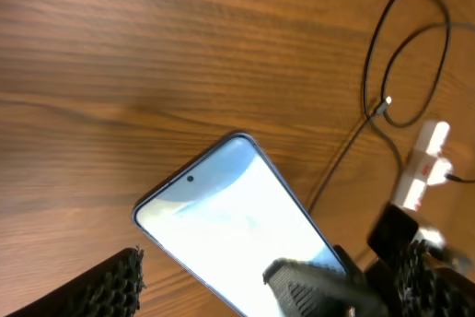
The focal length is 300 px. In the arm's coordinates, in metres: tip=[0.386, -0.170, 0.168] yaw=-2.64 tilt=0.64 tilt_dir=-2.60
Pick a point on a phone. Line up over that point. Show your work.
Phone: at (225, 217)
Spot straight below the gripper: (174, 179)
Error right in the image ≈ 0.022 m
Error up in the image ≈ -0.026 m
Image right, in the arm's axes = (cos(yaw), sin(yaw)) = (cos(-2.64), sin(-2.64)) = (-0.877, -0.481)
Image up, in the arm's axes = (-sin(yaw), cos(yaw)) = (0.481, -0.877)
Move = error right × image right + error up × image up = 0.022 × (-0.877, -0.481) + (-0.026) × (0.481, -0.877) = (-0.032, 0.012) m
Goal = tip + move = (0.386, -0.170) + (-0.032, 0.012) = (0.354, -0.158) m
Length of the move = √((-0.032)² + 0.012²) = 0.034 m
Lined up before the move (within 0.02 m)? 0.034 ≥ 0.02, so no
